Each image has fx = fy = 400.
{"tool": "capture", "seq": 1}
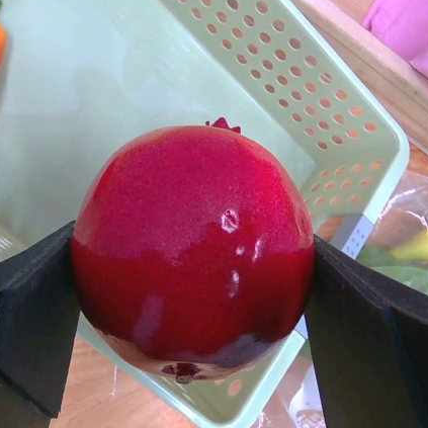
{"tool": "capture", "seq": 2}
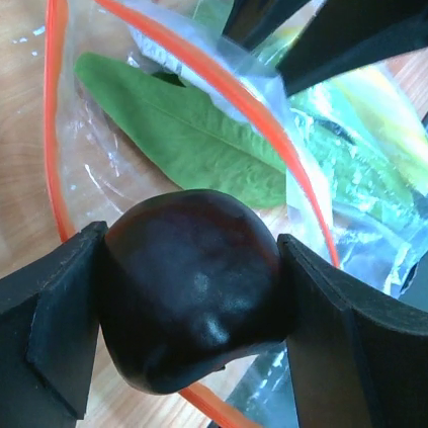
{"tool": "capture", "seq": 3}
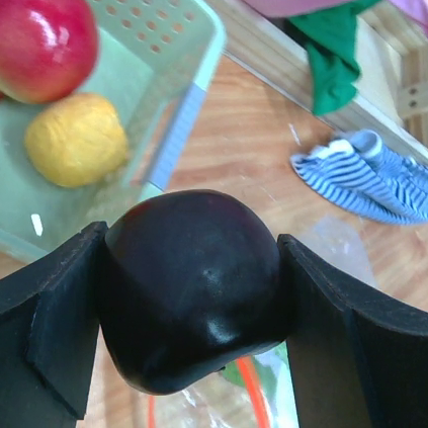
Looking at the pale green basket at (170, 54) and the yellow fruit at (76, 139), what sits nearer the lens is the yellow fruit.
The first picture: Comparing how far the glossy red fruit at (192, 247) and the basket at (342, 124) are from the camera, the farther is the basket.
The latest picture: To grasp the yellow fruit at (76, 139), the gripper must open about 5.9 centimetres.
